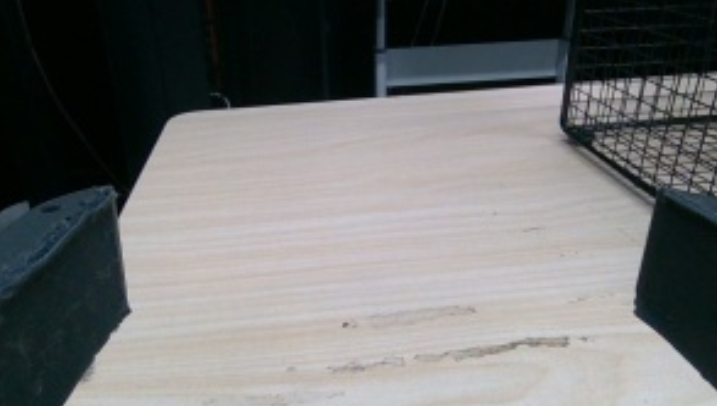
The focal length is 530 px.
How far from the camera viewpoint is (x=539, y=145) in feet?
1.301

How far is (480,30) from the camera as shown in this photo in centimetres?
207.9

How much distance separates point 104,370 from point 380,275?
127 mm

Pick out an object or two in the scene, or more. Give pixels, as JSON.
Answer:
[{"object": "basket", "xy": [698, 59]}]

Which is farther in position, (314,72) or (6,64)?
(314,72)

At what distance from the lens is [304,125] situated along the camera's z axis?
44.5cm

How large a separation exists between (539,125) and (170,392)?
1.134 ft

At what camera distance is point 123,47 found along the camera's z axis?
1.253 metres

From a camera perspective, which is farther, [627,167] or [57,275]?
[627,167]

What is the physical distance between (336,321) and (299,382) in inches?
1.43

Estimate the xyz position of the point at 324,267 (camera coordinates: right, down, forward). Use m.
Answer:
(-0.017, 0.032, 0.268)

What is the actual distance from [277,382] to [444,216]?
0.479 ft

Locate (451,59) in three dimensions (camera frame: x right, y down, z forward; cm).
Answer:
(34.5, -53.4, 196.7)

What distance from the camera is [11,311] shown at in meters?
0.061

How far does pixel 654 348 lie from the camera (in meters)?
0.215

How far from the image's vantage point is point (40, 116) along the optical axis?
1.312 metres

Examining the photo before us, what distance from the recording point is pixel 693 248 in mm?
77

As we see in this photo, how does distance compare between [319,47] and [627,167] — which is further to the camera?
[319,47]
